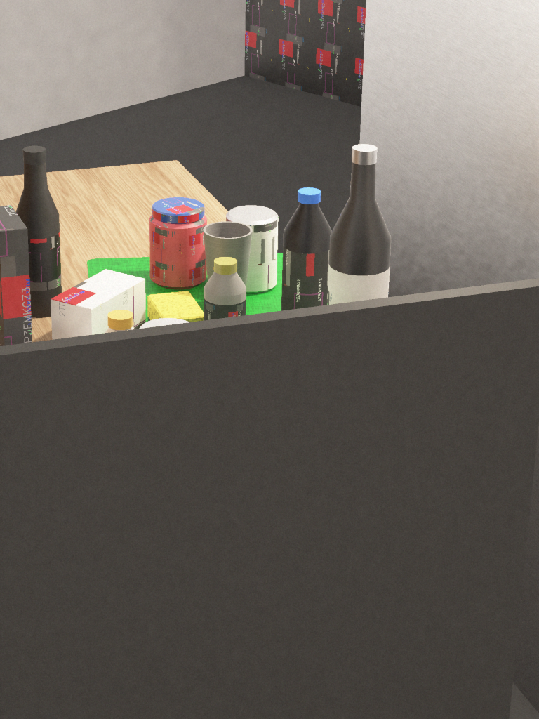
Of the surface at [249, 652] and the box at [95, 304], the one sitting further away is the box at [95, 304].
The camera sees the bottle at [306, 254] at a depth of 7.2 ft.
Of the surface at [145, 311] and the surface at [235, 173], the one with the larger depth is the surface at [235, 173].
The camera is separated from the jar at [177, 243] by 7.7 ft.
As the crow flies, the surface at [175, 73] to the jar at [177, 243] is 11.7 ft.
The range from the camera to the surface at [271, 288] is 7.8 ft.
